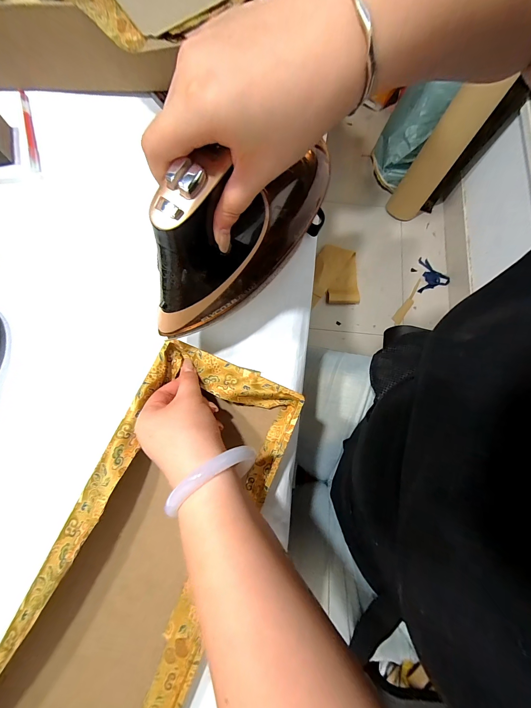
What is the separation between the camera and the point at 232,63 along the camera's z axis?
150 millimetres

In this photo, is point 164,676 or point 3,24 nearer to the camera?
point 164,676

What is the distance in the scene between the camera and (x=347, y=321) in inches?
44.25

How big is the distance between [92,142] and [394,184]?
121.6 centimetres

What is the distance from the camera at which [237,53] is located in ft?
0.491

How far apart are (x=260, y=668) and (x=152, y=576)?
0.613 feet

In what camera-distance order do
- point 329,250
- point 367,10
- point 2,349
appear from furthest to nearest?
point 329,250, point 2,349, point 367,10

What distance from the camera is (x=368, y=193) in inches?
48.08

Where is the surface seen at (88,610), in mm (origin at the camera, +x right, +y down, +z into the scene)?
(-177, 256, 279)

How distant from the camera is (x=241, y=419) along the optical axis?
1.060 feet

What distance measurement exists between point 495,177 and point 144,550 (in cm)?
137.7

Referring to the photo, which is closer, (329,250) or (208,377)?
(208,377)

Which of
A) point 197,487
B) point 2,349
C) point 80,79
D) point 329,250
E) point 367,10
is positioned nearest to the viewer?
point 367,10

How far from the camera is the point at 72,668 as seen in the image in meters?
0.268

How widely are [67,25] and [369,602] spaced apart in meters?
0.832

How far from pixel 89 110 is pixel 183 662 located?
70.9cm

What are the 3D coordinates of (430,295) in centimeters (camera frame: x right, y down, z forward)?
(67.4, -23.8, 114.1)

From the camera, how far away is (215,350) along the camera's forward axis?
0.344 meters

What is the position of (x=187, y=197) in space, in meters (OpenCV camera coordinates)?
(-0.053, -0.107, 0.190)

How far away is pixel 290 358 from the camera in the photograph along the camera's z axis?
14.02 inches

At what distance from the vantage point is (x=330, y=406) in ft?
1.532

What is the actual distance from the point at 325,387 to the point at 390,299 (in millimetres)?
847

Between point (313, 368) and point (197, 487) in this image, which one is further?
point (313, 368)
